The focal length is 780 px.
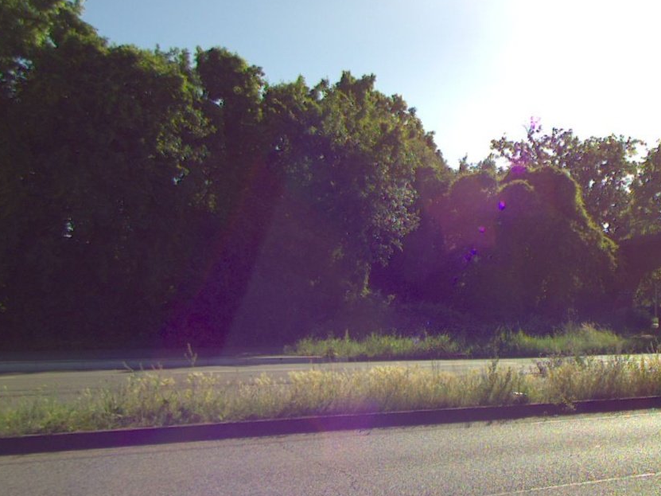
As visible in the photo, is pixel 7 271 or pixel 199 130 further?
pixel 199 130

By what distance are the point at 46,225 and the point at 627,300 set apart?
106ft

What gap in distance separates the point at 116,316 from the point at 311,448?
777 inches

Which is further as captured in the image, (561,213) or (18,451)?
(561,213)

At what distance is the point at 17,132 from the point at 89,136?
2365 mm

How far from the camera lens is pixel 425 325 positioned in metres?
32.0

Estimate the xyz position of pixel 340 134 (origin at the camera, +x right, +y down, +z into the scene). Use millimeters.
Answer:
(476, -4414, 32620)

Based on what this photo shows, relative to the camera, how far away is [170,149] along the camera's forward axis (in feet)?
88.5

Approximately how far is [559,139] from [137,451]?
54939 millimetres

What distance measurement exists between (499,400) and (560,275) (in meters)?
25.5

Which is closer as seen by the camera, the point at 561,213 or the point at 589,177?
the point at 561,213

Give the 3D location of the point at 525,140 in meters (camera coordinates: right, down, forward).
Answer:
(15.33, -8.15, 60.42)

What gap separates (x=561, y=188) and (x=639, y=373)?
2549cm

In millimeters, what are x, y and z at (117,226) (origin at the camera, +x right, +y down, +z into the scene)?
(-6531, -615, 25748)

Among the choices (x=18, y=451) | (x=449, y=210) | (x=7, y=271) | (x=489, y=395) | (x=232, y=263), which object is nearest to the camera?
(x=18, y=451)

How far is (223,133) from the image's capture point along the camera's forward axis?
33.5 meters

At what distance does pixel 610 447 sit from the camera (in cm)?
814

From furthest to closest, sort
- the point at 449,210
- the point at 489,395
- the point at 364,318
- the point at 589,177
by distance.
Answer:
the point at 589,177 > the point at 449,210 > the point at 364,318 > the point at 489,395

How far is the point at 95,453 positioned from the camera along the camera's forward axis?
805 centimetres

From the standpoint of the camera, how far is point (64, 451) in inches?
315

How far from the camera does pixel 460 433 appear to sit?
9.42 metres

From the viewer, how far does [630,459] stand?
24.7 feet

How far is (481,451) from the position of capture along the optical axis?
8008 millimetres
